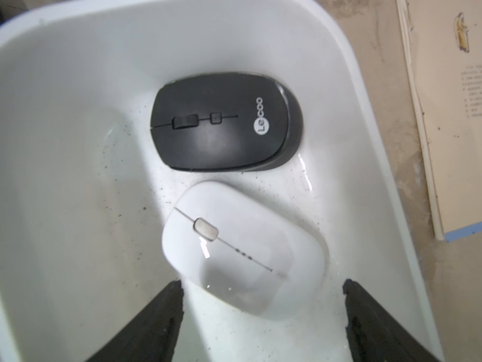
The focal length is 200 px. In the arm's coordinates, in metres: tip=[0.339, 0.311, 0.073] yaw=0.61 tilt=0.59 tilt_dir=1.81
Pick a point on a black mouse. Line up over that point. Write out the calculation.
Black mouse: at (228, 123)
Spot straight below the gripper: (253, 271)
Error right in the picture: about -0.018 m
Error up in the picture: about 0.084 m
Picture right, in the arm's axes = (cos(yaw), sin(yaw)) = (cos(0.61), sin(0.61)) = (0.820, 0.573)
Picture up, in the arm's axes = (-sin(yaw), cos(yaw)) = (-0.573, 0.820)
Move = error right * picture right + error up * picture up = -0.018 * (0.820, 0.573) + 0.084 * (-0.573, 0.820) = (-0.063, 0.059) m
Target = tip + move = (0.339, 0.311) + (-0.063, 0.059) = (0.276, 0.370) m
Length of the move = sqrt((-0.063)^2 + 0.059^2) = 0.086 m
Lined up to begin with (within 0.02 m)? 0.086 >= 0.02, so no
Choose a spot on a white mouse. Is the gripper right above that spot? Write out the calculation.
White mouse: at (254, 259)
Spot straight below the gripper: (253, 271)
Error right in the picture: about 0.000 m
Error up in the picture: about 0.006 m
Picture right, in the arm's axes = (cos(yaw), sin(yaw)) = (cos(0.61), sin(0.61)) = (0.820, 0.573)
Picture up, in the arm's axes = (-sin(yaw), cos(yaw)) = (-0.573, 0.820)
Move = error right * picture right + error up * picture up = 0.000 * (0.820, 0.573) + 0.006 * (-0.573, 0.820) = (-0.003, 0.005) m
Target = tip + move = (0.339, 0.311) + (-0.003, 0.005) = (0.336, 0.316) m
Length of the move = sqrt((-0.003)^2 + 0.005^2) = 0.006 m
Lined up (within 0.02 m)? 0.006 < 0.02, so yes
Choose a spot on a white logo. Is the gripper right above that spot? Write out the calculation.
White logo: at (260, 125)
Spot straight below the gripper: (253, 271)
Error right in the picture: about 0.002 m
Error up in the picture: about 0.084 m
Picture right, in the arm's axes = (cos(yaw), sin(yaw)) = (cos(0.61), sin(0.61)) = (0.820, 0.573)
Picture up, in the arm's axes = (-sin(yaw), cos(yaw)) = (-0.573, 0.820)
Move = error right * picture right + error up * picture up = 0.002 * (0.820, 0.573) + 0.084 * (-0.573, 0.820) = (-0.046, 0.070) m
Target = tip + move = (0.339, 0.311) + (-0.046, 0.070) = (0.293, 0.381) m
Length of the move = sqrt((-0.046)^2 + 0.070^2) = 0.084 m
Lined up (within 0.02 m)? 0.084 >= 0.02, so no
